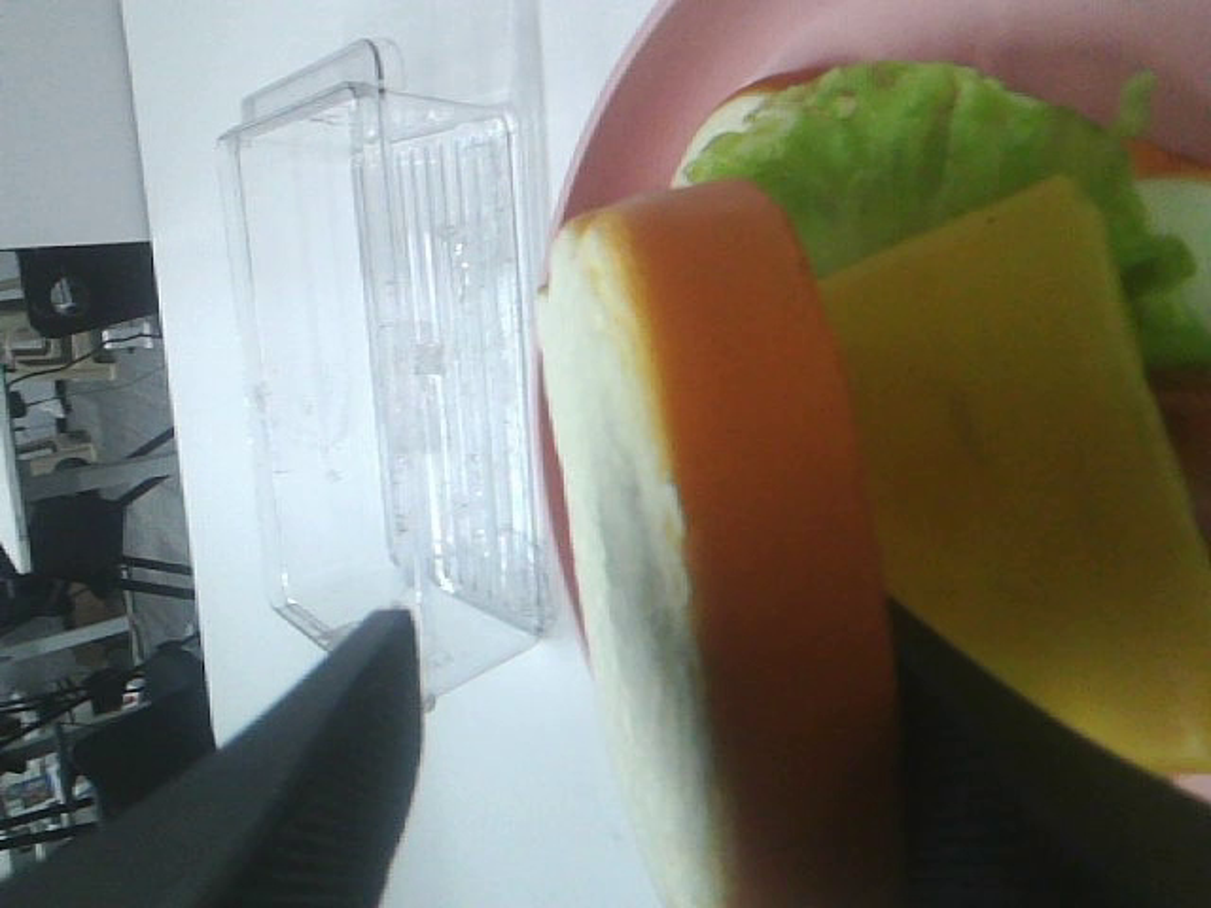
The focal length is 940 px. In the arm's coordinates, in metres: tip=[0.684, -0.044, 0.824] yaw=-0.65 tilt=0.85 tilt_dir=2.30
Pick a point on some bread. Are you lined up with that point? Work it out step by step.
Bread: pixel (738, 634)
Where the gripper would land if lowered vertically: (958, 516)
Gap right in the picture ~ 0.026 m, after correcting for the viewing angle (in raw pixels, the point is left of the landing spot)
Gap up in the picture ~ 0.016 m, after correcting for the viewing angle (in raw pixels, the point is below the landing spot)
Picture right, in the arm's axes = (cos(yaw), sin(yaw)) = (cos(-0.65), sin(-0.65)) = (0.796, -0.605)
Picture up, in the arm's axes = (-sin(yaw), cos(yaw)) = (0.605, 0.796)
Move = gap right * picture right + gap up * picture up = 0.026 * (0.796, -0.605) + 0.016 * (0.605, 0.796) = (0.030, -0.003) m
Goal = tip + move = (0.684, -0.044) + (0.030, -0.003) = (0.714, -0.047) m
Length of the move = sqrt(0.030**2 + (-0.003)**2) = 0.030 m
Lined up (within 0.02 m)? 0.030 >= 0.02, so no
